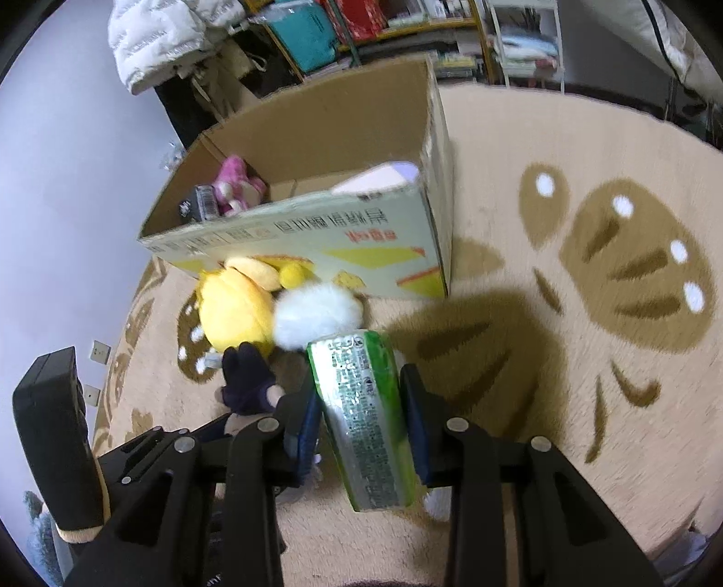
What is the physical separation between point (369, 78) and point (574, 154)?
20.6 centimetres

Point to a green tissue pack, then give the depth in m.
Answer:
(368, 448), 0.092 m

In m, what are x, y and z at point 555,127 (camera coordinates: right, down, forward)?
(0.214, -0.187, 0.218)

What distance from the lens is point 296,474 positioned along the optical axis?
0.202 ft

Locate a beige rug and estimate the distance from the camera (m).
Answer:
(569,155), 0.196 m

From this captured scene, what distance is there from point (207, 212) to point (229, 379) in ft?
0.460

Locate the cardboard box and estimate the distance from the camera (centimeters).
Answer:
(317,242), 14.5 centimeters

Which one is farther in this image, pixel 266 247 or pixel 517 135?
pixel 517 135

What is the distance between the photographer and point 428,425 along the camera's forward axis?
75 mm

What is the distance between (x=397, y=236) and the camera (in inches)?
5.10

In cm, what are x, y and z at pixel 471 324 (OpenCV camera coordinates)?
(7.3, 2.0, 17.6)

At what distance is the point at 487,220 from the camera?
7.95 inches

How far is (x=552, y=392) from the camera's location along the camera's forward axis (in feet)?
0.448

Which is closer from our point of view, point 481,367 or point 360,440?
point 360,440

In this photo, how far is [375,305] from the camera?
0.209 meters

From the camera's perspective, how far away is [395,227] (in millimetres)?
123

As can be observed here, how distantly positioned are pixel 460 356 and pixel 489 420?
46 millimetres

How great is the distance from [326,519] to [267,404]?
0.101 metres

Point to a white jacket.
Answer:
(162, 36)

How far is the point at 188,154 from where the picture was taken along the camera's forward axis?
229mm

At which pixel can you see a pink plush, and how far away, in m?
(235,183), 0.243 m

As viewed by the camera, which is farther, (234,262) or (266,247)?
(234,262)
